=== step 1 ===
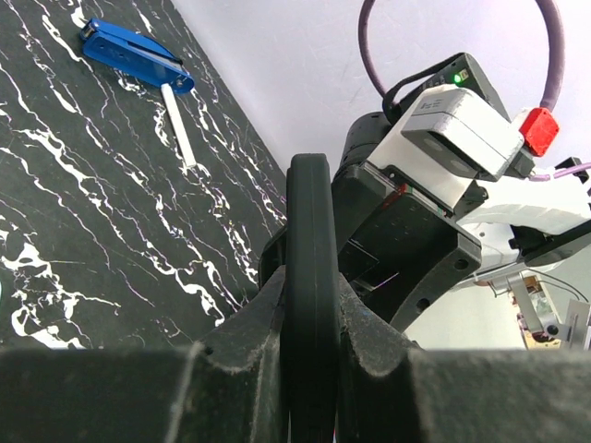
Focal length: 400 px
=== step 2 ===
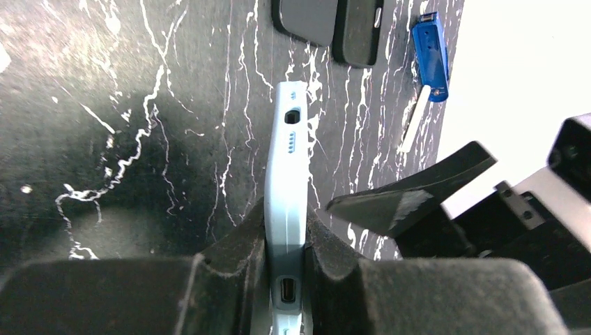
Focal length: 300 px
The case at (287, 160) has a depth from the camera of 9.1 cm.
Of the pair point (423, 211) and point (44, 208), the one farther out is point (423, 211).
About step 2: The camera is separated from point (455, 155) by 22.4 cm.
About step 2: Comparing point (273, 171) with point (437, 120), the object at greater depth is point (437, 120).
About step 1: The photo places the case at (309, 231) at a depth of 9.7 cm.
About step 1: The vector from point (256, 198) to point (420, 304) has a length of 46.9 cm.
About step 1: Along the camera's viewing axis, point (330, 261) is 9.1 cm out.
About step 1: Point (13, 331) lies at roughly 30.0 cm from the camera.
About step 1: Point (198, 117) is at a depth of 61.3 cm.
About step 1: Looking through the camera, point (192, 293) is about 46.6 cm away.
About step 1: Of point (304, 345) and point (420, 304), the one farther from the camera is point (420, 304).
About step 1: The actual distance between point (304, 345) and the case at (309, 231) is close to 2.8 cm.
